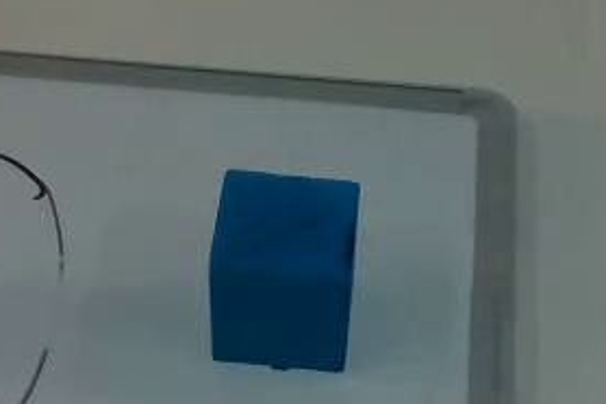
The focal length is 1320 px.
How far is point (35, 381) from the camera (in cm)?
47.2
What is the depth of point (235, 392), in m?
0.472
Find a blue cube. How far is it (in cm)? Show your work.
Location: (283, 270)
Edge pixels: (271, 368), (290, 177)
Size in pixels = √((290 − 271)² + (368 − 177)²) = 192 px
Actual size ≈ 6.8 cm
Distance from the camera = focal length × actual size ÷ size in pixels = 1320 × 6.8 ÷ 192 = 46.8 cm
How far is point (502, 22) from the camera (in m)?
0.628
